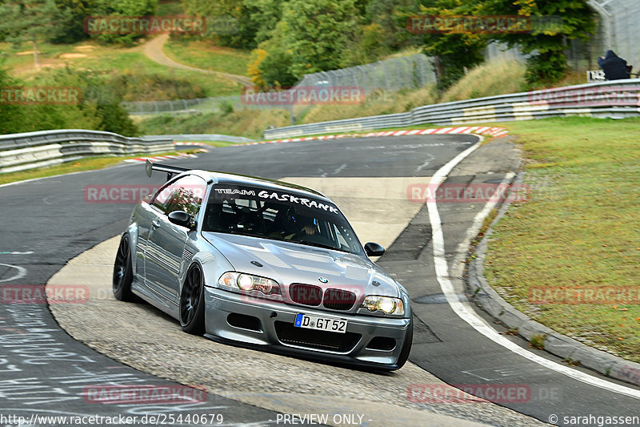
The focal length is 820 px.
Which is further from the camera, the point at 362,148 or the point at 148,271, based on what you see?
the point at 362,148

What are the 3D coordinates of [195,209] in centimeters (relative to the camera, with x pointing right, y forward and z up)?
(-125, 825, 4)

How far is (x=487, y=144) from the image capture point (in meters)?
26.2

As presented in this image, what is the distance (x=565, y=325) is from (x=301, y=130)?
2029 inches

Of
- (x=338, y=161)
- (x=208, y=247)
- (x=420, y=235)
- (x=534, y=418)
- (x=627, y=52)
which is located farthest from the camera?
(x=627, y=52)

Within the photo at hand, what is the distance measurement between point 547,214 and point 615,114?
14399 mm

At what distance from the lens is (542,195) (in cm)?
1678

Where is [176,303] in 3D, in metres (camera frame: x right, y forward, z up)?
(-1.33, 7.58, -0.83)

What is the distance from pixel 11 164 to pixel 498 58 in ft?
114

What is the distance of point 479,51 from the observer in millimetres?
53781

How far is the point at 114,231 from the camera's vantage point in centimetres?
1378

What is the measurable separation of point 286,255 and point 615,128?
2044cm

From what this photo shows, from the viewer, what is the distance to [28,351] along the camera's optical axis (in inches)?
237

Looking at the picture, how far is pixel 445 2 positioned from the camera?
50594 millimetres

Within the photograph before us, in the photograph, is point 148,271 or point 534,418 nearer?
point 534,418

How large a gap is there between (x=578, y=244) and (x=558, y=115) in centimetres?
2064

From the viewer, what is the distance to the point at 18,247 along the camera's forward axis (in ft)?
37.3

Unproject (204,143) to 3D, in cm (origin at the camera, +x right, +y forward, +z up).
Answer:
(-822, 5822, 495)

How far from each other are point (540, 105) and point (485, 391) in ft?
92.4

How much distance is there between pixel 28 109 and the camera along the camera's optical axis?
31172mm

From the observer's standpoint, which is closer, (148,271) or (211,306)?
(211,306)

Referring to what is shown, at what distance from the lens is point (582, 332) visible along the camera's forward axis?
885 cm

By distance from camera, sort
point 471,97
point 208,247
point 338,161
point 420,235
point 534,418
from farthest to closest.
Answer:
1. point 471,97
2. point 338,161
3. point 420,235
4. point 208,247
5. point 534,418
